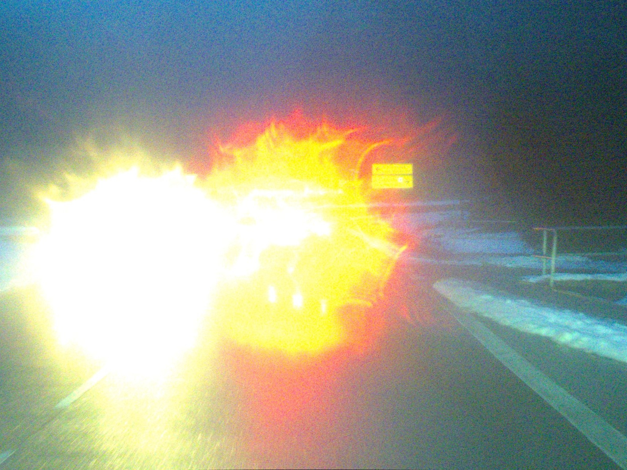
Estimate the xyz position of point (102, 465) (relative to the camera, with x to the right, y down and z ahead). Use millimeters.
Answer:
(-1283, 1397, 8172)

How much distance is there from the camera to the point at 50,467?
8.09 meters

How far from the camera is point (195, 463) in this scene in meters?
8.22

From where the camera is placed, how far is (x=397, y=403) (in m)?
10.8

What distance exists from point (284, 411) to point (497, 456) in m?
2.17

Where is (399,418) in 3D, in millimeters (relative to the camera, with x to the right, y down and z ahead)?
(644, 1363, 10044)

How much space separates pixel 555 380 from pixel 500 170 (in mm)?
25568

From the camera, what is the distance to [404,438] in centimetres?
916

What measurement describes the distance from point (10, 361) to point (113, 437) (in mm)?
5315

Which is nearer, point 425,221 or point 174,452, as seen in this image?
point 174,452

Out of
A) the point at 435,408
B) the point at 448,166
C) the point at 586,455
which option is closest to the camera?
the point at 586,455

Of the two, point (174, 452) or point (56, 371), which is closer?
point (174, 452)

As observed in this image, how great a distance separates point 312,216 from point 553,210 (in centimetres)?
656

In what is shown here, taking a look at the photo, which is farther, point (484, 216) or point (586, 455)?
point (484, 216)

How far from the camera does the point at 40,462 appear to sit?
27.0 feet

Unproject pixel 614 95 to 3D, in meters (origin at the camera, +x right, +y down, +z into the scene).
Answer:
(7.94, -3.66, 35.46)

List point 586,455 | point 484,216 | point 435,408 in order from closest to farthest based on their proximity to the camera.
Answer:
point 586,455 → point 435,408 → point 484,216

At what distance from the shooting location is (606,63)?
1367 inches

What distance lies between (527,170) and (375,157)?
37.4 meters

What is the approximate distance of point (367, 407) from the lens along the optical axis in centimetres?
1059

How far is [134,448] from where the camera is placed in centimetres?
878

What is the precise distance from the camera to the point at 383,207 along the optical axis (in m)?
73.0

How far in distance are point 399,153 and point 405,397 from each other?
204 ft
